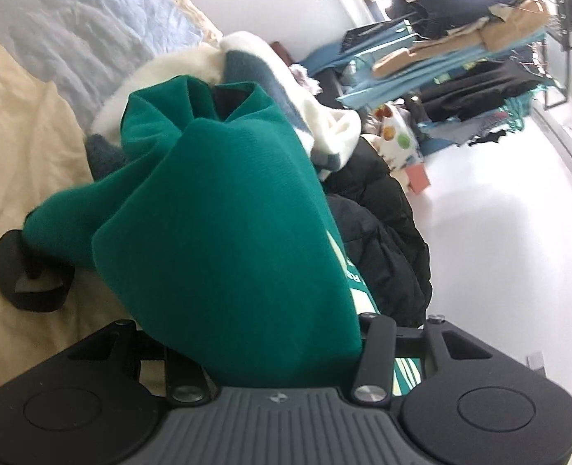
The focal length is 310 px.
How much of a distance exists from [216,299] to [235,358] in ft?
0.054

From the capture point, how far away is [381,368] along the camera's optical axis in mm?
69

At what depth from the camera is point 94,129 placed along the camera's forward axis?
0.661 ft

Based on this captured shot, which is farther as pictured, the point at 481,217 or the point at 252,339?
the point at 481,217

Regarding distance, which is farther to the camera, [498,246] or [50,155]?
[498,246]

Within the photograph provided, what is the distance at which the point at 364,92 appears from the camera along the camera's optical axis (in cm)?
112.1

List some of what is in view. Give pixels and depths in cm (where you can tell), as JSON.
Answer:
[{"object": "green garment", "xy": [219, 219], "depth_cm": 7.1}, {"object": "bed", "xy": [0, 145]}]

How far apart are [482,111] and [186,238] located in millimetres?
1584

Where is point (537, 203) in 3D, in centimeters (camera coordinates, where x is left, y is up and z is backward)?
(-146.5, 16.8, -133.9)

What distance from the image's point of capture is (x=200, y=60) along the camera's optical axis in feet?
0.918

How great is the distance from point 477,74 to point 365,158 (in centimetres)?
120.3

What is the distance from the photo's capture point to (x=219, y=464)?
0.040 metres

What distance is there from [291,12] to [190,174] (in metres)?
2.037

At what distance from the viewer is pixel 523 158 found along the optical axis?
4.909ft

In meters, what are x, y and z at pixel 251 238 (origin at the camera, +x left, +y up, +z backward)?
(0.008, -0.002, -0.073)

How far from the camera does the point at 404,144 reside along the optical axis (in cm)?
136.9

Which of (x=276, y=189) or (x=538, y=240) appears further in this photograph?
(x=538, y=240)

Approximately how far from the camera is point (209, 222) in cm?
7.1
